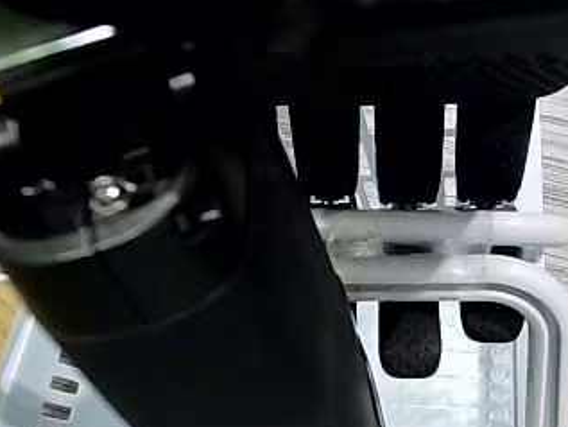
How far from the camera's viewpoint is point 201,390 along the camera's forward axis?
0.227 feet

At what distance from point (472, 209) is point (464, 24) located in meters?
0.06

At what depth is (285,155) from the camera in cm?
7.1

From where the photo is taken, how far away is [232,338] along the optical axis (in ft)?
0.22

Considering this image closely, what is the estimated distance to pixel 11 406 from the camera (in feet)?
0.84

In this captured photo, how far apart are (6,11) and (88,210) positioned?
0.066ft

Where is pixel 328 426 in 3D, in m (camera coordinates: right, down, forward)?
(0.007, 0.033, 0.081)

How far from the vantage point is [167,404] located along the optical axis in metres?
0.07

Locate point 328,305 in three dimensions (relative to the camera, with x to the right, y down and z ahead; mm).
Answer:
(6, 13, 75)

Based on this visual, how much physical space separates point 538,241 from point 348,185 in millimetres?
43

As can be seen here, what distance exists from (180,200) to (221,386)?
0.03 m

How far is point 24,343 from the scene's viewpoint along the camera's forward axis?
262mm

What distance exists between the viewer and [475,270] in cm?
10.3

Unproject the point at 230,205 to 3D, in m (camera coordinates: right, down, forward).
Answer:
(-0.006, -0.001, 0.061)

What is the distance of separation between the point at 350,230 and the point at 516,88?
0.04 m

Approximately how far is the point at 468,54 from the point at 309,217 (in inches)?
1.15

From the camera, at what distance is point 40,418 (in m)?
0.27

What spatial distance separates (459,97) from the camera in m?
0.09
